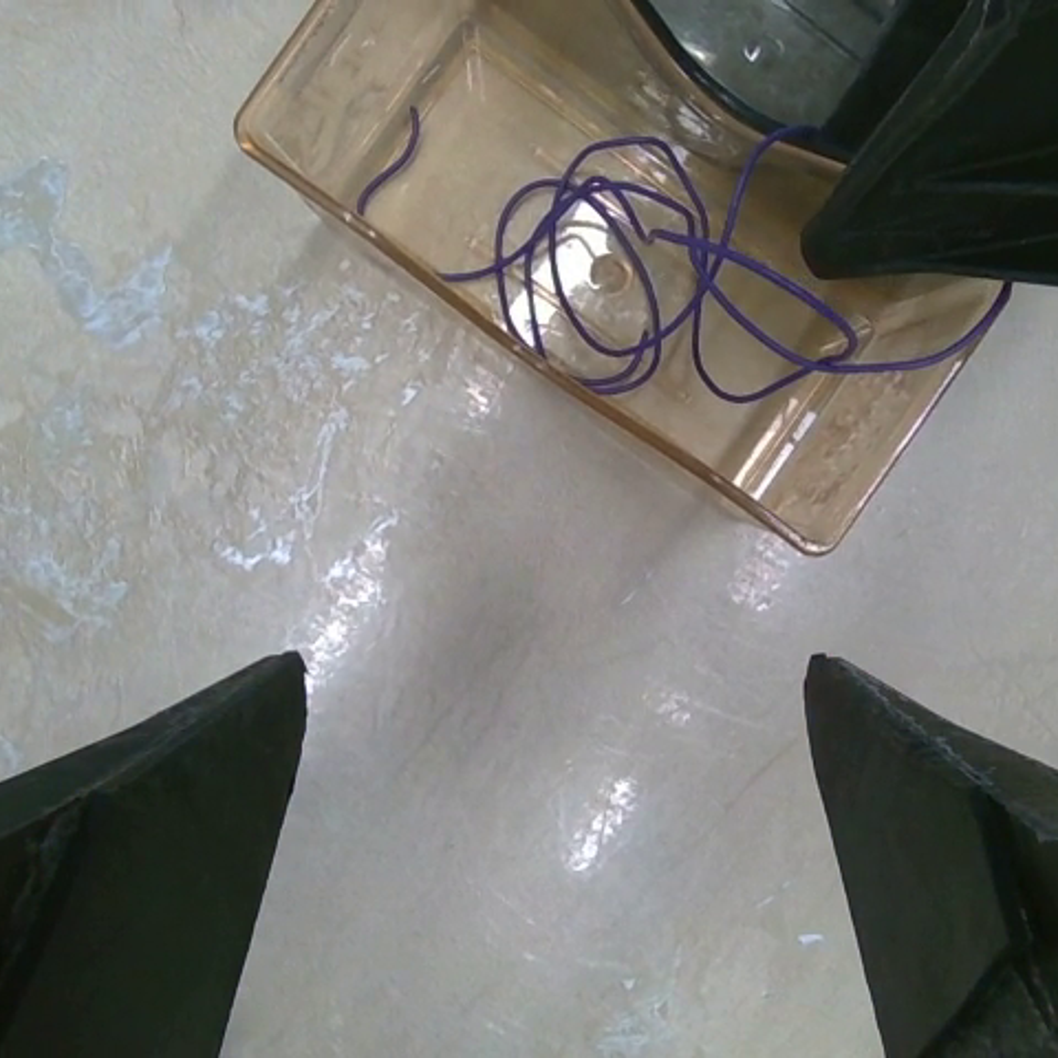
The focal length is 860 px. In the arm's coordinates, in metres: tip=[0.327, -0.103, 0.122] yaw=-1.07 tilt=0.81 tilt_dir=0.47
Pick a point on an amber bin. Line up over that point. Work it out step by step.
Amber bin: pixel (521, 82)
Where the gripper would land: (553, 605)
Error right in the picture ≈ -0.010 m
Error up in the picture ≈ 0.152 m
Picture right, in the arm's axes = (cos(yaw), sin(yaw)) = (cos(-1.07), sin(-1.07)) = (0.480, -0.877)
Picture up, in the arm's axes = (-sin(yaw), cos(yaw)) = (0.877, 0.480)
Move = error right * picture right + error up * picture up = -0.010 * (0.480, -0.877) + 0.152 * (0.877, 0.480) = (0.129, 0.082) m
Target = tip + move = (0.327, -0.103) + (0.129, 0.082) = (0.456, -0.021) m
Distance to move = sqrt(0.129^2 + 0.082^2) = 0.153 m
Lined up before the move (within 0.02 m)? 0.153 >= 0.02, so no
